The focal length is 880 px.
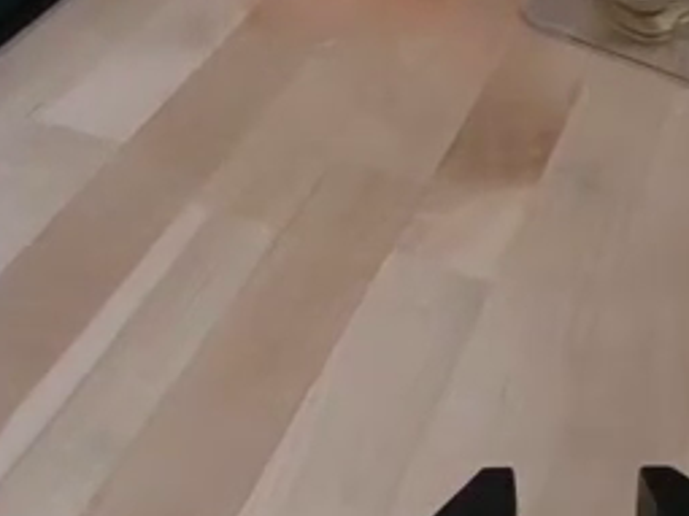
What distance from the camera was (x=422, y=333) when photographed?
0.350 metres

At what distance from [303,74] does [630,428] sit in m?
0.258

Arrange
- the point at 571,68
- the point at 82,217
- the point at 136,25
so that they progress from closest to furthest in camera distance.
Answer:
1. the point at 82,217
2. the point at 571,68
3. the point at 136,25

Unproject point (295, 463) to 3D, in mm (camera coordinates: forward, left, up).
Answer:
(312, 17, -73)

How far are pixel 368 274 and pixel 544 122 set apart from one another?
0.443ft

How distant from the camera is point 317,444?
317 mm

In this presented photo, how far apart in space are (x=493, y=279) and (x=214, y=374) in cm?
12.0

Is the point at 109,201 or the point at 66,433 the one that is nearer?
the point at 66,433

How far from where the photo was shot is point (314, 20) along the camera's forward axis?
20.01 inches

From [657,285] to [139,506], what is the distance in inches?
8.81

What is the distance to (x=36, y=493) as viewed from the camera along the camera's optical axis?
1.017 ft

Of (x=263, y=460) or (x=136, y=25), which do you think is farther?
(x=136, y=25)

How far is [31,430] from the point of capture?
0.328 metres

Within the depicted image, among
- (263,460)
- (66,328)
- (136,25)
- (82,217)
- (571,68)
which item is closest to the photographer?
(263,460)

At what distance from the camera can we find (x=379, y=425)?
32.1 cm

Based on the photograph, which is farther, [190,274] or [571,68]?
[571,68]

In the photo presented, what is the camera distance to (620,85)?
18.20 inches

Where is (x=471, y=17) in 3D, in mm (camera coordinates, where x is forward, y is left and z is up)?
(508, -74, 136)

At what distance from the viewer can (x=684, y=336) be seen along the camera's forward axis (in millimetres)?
341

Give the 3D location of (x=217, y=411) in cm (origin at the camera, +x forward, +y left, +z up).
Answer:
(32.9, 4.5, -5.7)

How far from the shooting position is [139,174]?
0.423 meters

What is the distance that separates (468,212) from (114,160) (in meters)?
0.165

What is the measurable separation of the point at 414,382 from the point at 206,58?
23.4 cm
